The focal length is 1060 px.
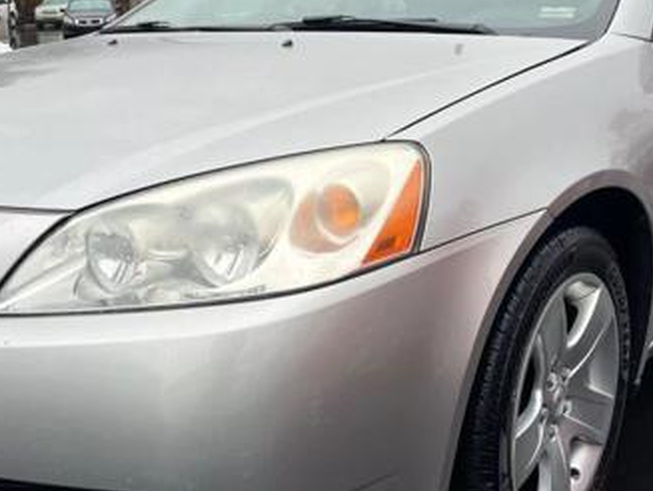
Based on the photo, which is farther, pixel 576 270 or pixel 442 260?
pixel 576 270

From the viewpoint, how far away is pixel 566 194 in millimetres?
2058

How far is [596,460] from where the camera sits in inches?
93.4

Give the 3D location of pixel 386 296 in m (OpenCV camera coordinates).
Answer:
(0.10, 0.08, 1.71)

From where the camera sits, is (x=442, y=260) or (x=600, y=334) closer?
(x=442, y=260)

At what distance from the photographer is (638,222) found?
2421 mm

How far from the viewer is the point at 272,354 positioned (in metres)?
1.61

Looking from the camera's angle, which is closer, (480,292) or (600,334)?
(480,292)

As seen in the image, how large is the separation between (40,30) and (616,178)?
1521 inches

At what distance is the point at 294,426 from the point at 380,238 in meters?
0.34

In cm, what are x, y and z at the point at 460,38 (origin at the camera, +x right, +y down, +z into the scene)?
(31, -48, 248)

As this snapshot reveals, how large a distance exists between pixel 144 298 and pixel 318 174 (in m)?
0.36

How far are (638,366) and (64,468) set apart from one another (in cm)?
148

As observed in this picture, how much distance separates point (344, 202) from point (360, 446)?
0.40 meters

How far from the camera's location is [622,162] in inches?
88.8

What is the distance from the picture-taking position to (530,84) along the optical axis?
212cm

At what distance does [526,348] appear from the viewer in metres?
2.01

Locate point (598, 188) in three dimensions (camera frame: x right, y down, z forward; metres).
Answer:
(0.55, -0.12, 2.18)

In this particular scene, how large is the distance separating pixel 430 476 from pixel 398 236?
0.43m

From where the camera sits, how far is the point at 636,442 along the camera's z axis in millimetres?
2915

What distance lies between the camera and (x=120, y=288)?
5.51ft
